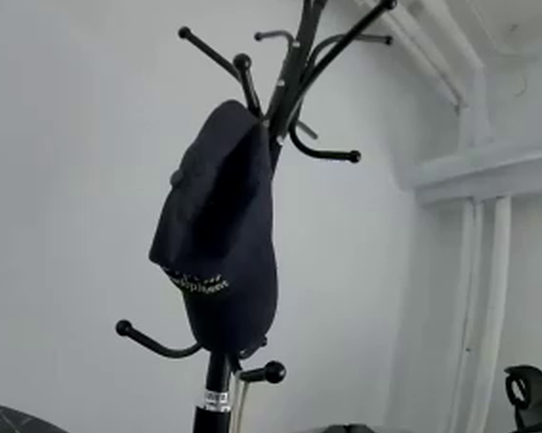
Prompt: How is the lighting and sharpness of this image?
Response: Dim, greyish light; slightly soft.

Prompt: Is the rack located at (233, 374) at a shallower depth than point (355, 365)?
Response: yep

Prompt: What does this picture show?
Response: It shows a dark cap hanging on a black coat stand in a room with pale walls.

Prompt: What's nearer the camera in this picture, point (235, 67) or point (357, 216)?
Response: point (235, 67)

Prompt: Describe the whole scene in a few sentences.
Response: A black coat stand with curved, ball-tipped hooks stands in front of a plain pale wall, and a dark cap with light lettering hangs from it. White pipes or beams run along the right side of the room. Parts of dark objects are visible along the bottom edge and in the lower right corner.

